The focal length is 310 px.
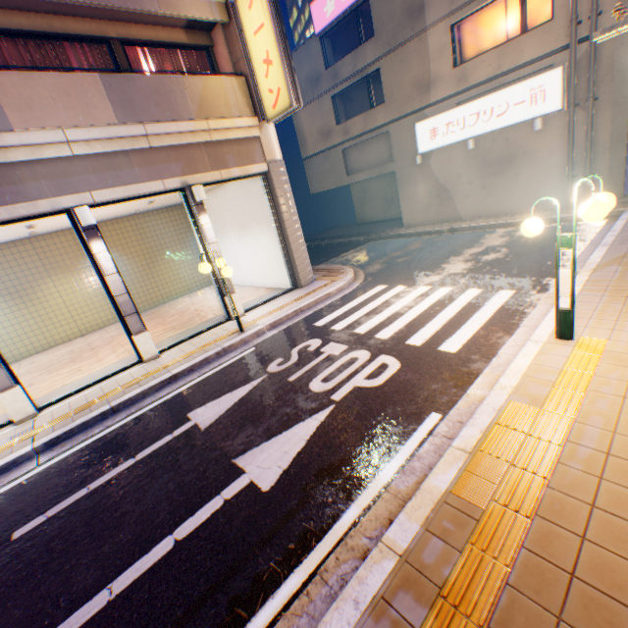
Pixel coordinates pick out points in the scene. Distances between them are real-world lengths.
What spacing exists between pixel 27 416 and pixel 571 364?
35.2ft

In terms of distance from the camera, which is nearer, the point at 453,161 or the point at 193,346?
the point at 193,346

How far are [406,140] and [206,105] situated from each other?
1196 cm

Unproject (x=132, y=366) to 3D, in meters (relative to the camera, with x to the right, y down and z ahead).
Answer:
(-5.04, 1.46, 8.74)

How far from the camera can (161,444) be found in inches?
216

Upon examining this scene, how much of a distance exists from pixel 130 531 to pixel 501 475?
443 cm

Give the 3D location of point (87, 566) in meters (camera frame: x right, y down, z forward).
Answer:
(-2.64, 2.95, 3.66)

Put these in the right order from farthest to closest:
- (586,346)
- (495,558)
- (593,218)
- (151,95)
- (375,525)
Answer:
(151,95), (586,346), (593,218), (375,525), (495,558)

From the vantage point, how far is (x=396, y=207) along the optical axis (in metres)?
24.1

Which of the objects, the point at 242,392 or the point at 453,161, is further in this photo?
the point at 453,161

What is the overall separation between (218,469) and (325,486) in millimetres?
1701

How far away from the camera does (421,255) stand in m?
12.9

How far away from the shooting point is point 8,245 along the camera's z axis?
39.5 ft

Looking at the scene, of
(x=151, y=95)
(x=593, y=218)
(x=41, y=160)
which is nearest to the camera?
(x=593, y=218)

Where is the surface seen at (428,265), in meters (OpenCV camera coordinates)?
(4.14, -1.76, 11.38)

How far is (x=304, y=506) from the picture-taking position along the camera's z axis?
3.67 metres

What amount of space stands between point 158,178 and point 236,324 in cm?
461

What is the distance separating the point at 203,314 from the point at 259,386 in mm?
6671

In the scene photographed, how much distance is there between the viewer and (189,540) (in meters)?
3.64

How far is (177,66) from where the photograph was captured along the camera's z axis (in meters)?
9.82

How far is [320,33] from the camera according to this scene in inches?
703

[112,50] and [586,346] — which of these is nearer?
[586,346]

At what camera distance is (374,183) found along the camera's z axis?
24.7 metres
